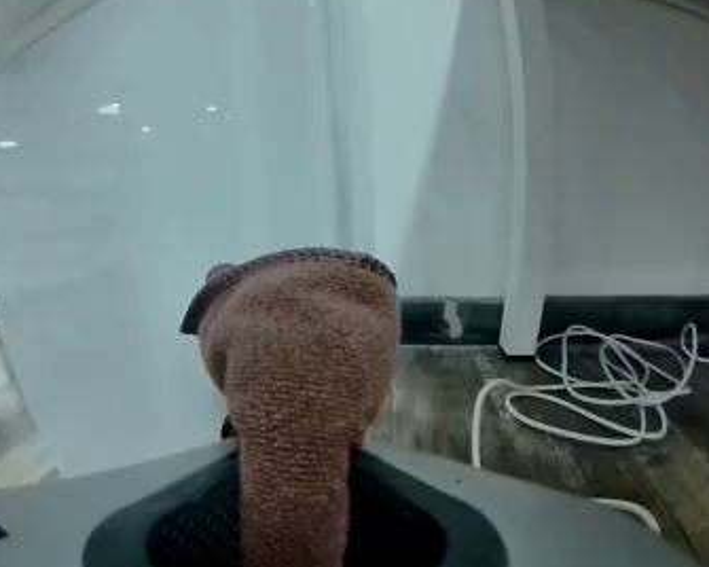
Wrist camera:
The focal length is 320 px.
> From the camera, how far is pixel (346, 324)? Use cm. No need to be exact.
8 centimeters
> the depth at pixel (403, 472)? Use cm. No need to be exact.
7 centimeters
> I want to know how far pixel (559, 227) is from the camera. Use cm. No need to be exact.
52 centimeters
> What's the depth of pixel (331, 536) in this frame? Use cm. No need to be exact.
7 centimeters
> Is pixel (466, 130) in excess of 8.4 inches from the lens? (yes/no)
yes
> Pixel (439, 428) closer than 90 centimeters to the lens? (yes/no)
yes
